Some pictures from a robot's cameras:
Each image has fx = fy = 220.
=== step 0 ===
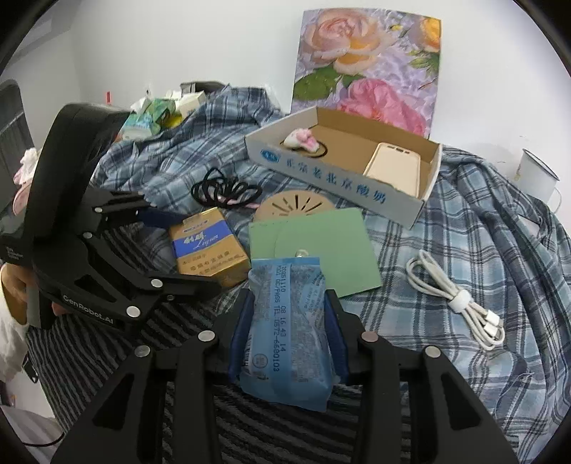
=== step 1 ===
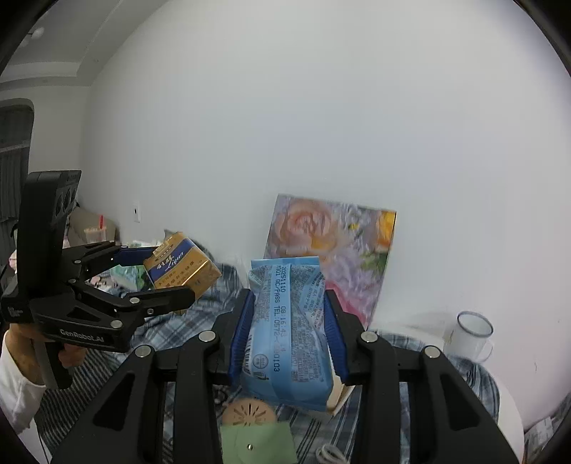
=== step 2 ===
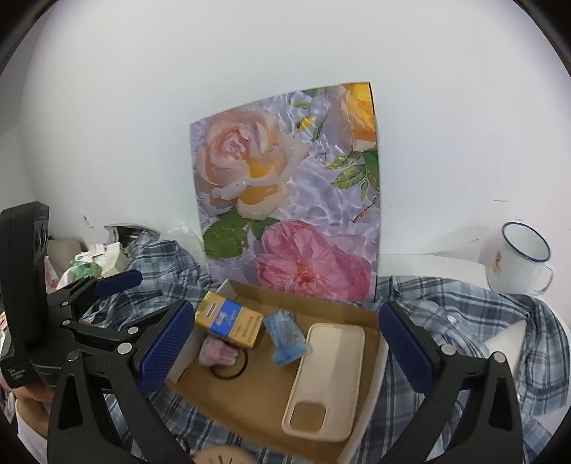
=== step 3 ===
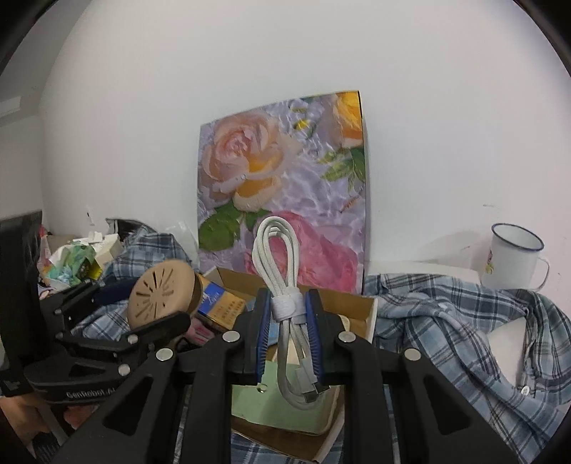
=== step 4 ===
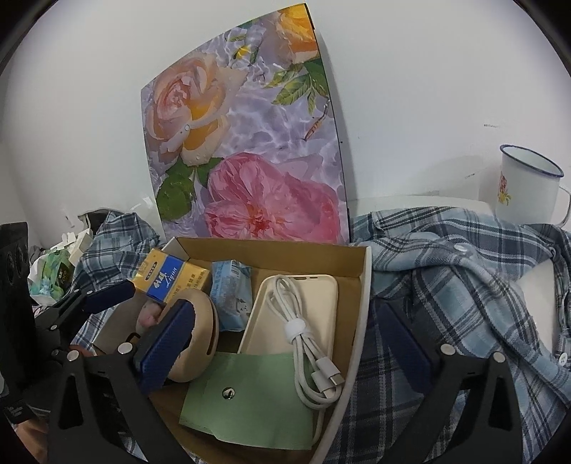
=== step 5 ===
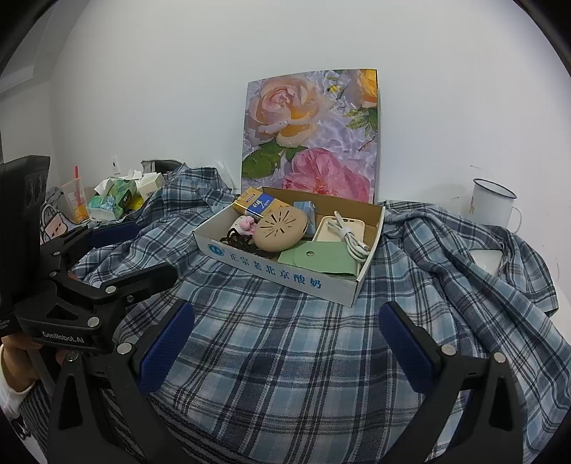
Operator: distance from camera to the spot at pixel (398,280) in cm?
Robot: Roughly 24.2 centimetres
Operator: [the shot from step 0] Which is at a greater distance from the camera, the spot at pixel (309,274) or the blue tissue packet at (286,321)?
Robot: The spot at pixel (309,274)
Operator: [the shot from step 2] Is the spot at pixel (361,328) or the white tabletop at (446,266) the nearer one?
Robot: The spot at pixel (361,328)
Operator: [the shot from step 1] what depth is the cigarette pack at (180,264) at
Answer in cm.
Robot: Roughly 17.1 centimetres
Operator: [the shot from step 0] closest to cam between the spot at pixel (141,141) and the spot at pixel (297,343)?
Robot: The spot at pixel (297,343)
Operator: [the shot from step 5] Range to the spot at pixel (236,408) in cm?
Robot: Roughly 13.1 centimetres
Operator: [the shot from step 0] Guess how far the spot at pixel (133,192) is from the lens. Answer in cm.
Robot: Roughly 18.1 centimetres
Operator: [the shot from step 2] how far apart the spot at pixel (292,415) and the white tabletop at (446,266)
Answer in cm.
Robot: Roughly 34.0 centimetres
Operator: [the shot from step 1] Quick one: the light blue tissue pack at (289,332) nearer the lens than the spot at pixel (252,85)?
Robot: Yep
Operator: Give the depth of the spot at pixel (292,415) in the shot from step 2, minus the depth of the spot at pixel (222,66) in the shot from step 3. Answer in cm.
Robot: -15.2 centimetres
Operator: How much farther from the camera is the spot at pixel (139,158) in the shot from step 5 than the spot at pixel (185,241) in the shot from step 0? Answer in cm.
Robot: 54.7 centimetres
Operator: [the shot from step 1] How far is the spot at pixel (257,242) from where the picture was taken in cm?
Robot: Roughly 64.4 centimetres
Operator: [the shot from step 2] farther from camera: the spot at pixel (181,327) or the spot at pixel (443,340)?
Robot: The spot at pixel (443,340)
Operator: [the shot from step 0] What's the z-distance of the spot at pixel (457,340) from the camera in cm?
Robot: Roughly 10.9 centimetres
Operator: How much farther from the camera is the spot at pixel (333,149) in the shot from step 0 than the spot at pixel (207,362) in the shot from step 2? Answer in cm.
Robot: 7.8 centimetres
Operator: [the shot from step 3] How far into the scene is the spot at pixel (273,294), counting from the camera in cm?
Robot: Roughly 11.7 centimetres
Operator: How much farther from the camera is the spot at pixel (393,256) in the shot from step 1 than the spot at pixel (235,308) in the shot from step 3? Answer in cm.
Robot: 22.5 centimetres
